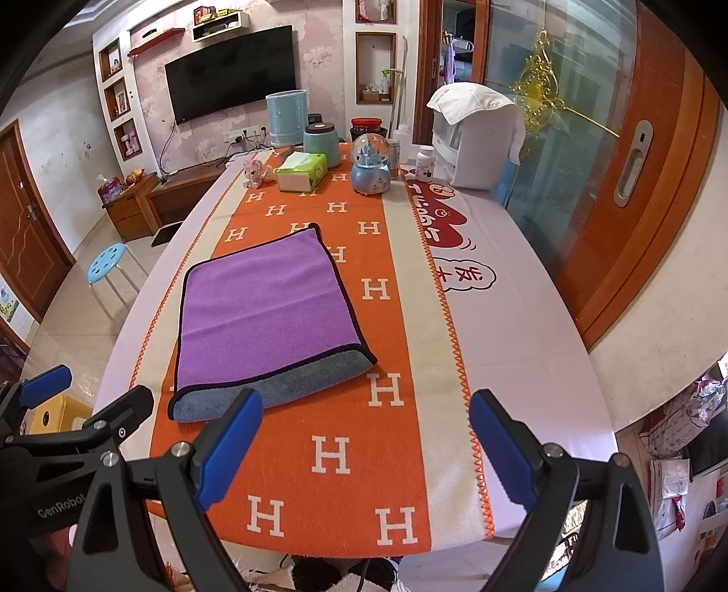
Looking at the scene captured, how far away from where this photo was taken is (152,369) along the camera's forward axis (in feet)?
1.15

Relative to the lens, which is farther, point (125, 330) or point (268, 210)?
point (268, 210)

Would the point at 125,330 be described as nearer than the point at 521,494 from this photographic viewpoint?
No

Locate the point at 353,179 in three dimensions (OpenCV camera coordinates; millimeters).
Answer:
(-30, -335, 643)

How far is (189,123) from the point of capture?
161.3cm

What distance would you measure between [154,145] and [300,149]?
214.1cm

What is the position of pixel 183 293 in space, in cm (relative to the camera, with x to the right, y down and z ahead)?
(-34.2, -3.6, 44.3)

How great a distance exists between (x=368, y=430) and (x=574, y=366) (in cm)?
34.9

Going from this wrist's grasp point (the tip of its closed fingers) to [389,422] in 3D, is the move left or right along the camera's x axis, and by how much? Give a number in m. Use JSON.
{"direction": "right", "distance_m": 0.028}

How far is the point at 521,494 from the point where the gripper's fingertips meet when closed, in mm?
84

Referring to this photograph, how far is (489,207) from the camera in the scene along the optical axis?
644 millimetres

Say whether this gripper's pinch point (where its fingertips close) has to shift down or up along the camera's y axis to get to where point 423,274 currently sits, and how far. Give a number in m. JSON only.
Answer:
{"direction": "up", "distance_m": 0.103}

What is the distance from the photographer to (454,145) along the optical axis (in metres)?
0.60

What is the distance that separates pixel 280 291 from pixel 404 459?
0.32 metres

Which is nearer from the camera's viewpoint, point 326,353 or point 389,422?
point 389,422

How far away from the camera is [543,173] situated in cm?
62.2

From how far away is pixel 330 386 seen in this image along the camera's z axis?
339 millimetres

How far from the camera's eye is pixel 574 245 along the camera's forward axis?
0.44 m

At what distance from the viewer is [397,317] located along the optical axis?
0.42 metres

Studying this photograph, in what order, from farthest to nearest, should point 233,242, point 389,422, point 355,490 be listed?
point 233,242, point 389,422, point 355,490

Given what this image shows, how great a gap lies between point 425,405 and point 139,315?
546 mm

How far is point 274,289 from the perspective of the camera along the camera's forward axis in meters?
0.45

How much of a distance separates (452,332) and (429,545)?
11.63 inches

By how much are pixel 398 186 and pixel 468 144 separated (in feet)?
0.73

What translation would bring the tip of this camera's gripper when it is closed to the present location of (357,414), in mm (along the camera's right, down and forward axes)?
(-11, 88, 197)

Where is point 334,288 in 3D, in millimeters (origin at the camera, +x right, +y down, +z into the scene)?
(-50, -41, 449)

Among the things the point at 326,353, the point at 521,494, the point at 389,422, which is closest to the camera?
the point at 521,494
